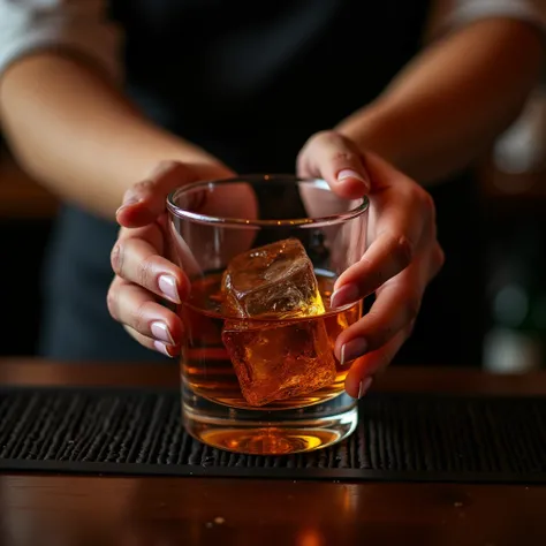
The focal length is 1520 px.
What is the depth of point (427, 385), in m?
0.709
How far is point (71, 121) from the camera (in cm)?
80.1
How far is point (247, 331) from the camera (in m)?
0.591
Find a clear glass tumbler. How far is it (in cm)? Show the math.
Position in the image: (257, 334)
Endpoints: (262, 175), (268, 454)
Size in the image = √((268 - 262)² + (454 - 175)²) = 279 px
Physical size ≈ 11.2 cm
Depth = focal length · physical size / size in the image = 1520 · 11.2 / 279 = 61.0 cm
